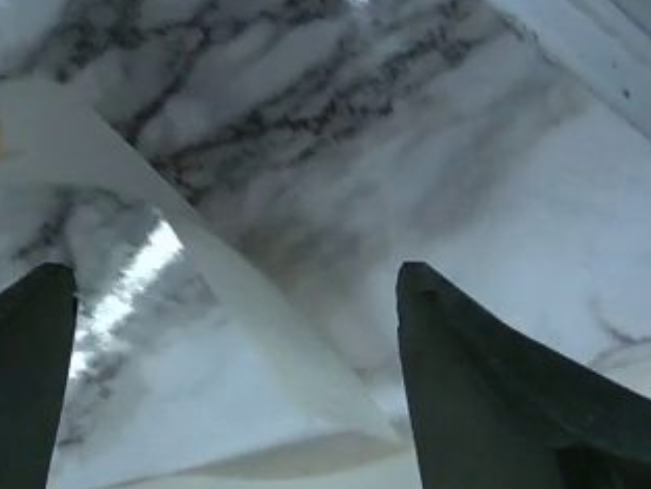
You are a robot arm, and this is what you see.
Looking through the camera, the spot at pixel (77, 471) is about 17.9 cm away.
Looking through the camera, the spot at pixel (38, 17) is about 12.2 cm away.
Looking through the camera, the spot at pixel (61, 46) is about 12.5 cm away.
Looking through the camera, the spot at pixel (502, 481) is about 8.8 cm away.
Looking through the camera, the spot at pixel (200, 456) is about 18.3 cm away.
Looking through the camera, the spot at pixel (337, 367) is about 17.4 cm away.
